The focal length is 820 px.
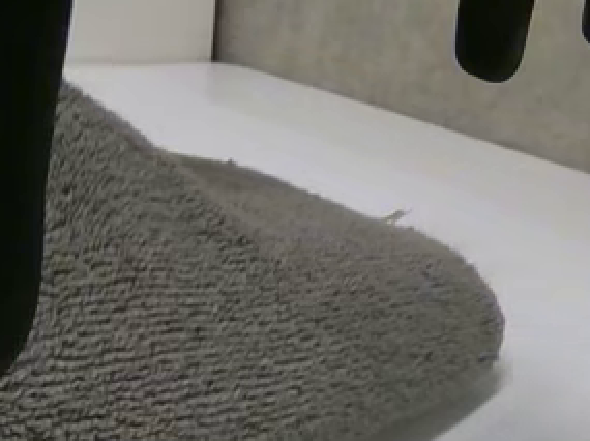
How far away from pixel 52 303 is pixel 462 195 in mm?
408

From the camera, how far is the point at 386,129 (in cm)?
72.4

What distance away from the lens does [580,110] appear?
66.6 centimetres

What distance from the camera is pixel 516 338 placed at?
13.76 inches

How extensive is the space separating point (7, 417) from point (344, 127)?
0.56 meters

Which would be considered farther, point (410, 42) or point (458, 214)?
point (410, 42)

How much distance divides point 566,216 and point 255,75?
0.45m

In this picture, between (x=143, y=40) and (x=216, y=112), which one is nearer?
(x=216, y=112)

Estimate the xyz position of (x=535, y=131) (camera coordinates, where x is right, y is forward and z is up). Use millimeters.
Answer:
(209, 699, 77)

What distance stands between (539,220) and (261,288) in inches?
13.61

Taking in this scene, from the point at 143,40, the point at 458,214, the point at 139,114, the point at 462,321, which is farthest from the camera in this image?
the point at 143,40

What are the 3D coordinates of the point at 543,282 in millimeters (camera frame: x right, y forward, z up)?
(130, 417, -32)

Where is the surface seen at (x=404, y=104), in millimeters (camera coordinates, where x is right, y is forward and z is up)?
(108, 793, 112)

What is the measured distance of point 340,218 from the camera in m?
0.28

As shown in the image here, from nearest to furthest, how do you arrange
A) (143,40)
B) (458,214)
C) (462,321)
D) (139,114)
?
(462,321) → (458,214) → (139,114) → (143,40)

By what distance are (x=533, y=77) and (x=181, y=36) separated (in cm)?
40.1

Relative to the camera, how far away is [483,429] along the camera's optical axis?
27.6cm

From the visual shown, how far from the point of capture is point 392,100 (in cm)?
80.4

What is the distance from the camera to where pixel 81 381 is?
7.31 inches

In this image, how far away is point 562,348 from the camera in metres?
0.34

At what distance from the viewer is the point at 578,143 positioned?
0.67m

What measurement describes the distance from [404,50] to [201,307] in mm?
615
